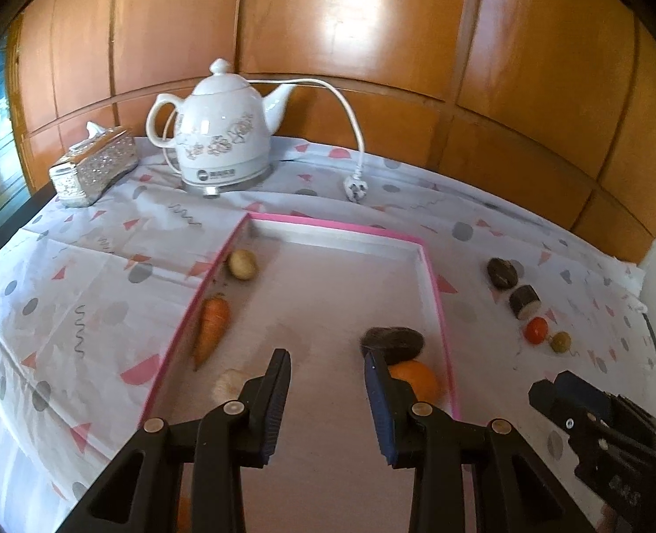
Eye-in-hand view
**Please determine how far apart the point at (375, 470) and the point at (267, 491) are. [cm] Answer in JSON.**
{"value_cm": 6.8}

**From this vantage point, how far off is the point at (463, 222) (cm)? Answer in JSON.**
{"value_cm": 33.6}

**Tell me how far into the scene the point at (319, 252) sits, measured from the camera. [cm] Answer in JSON.**
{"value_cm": 27.4}

**Which sits further from the lens, the point at (476, 196) or the point at (267, 491)? Answer in JSON.**
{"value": "point at (476, 196)"}

**Checking: how far is the point at (516, 317) from my camera right now (cm)? Answer in JSON.**
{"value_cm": 25.2}

**Judging from the image, how far is the point at (476, 196) from the point at (463, 222) (cm)? Answer in JSON.**
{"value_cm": 15.3}

